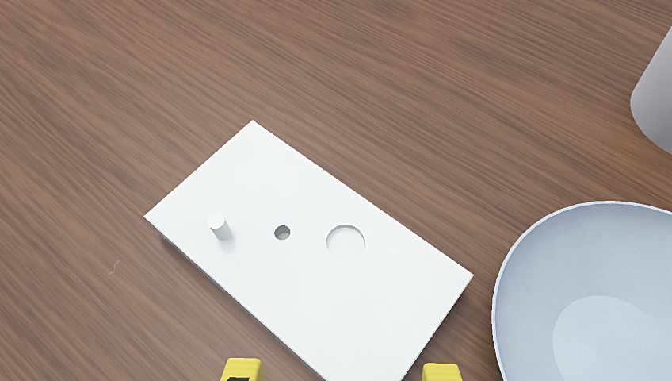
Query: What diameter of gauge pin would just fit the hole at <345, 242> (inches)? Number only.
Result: 0.6
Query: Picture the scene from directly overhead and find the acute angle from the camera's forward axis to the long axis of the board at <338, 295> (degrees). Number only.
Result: 49
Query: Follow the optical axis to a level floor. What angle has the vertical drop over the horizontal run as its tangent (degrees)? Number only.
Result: 61
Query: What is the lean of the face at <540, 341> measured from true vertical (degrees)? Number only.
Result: 60
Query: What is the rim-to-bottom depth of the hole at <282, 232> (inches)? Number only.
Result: 0.3
